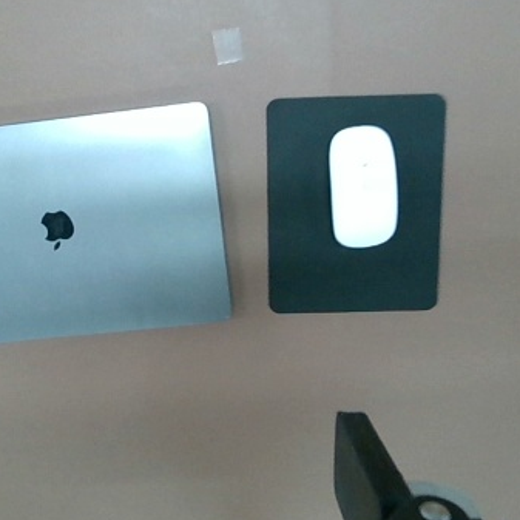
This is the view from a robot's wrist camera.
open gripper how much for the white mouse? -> 62 mm
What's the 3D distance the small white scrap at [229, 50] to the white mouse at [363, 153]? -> 155 mm
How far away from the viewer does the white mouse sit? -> 551 mm
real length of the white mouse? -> 116 mm
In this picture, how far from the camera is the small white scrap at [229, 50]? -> 539 mm
